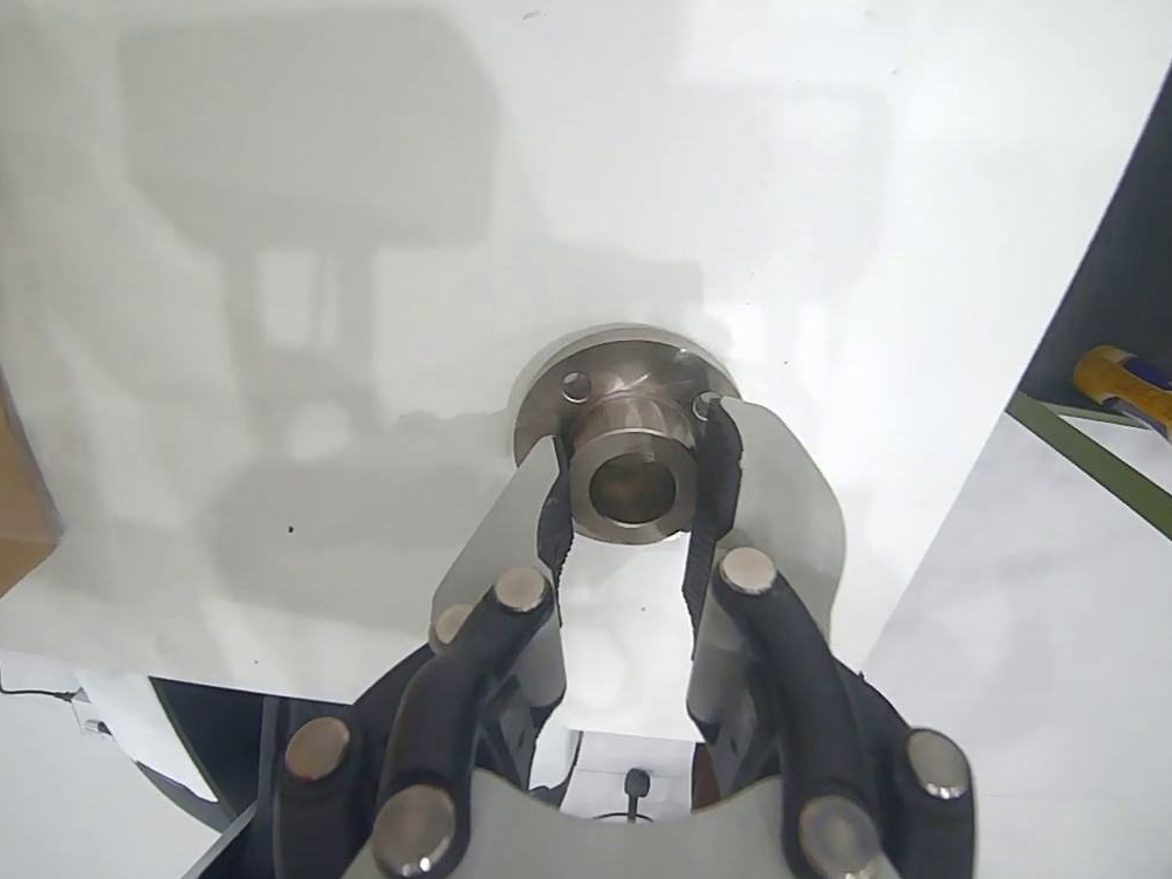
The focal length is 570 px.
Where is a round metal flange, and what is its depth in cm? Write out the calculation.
Pixel: (622, 392)
Opposite edges: (524, 395), (695, 459)
Span in the image = sqrt((695 - 524)^2 + (459 - 395)^2) = 183 px
True span ≈ 4.3 cm
Depth = focal length * true span / span in the image = 570 * 4.3 / 183 = 13.4 cm
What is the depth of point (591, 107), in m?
0.105
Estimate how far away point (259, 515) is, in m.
0.156
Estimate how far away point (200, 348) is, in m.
0.131
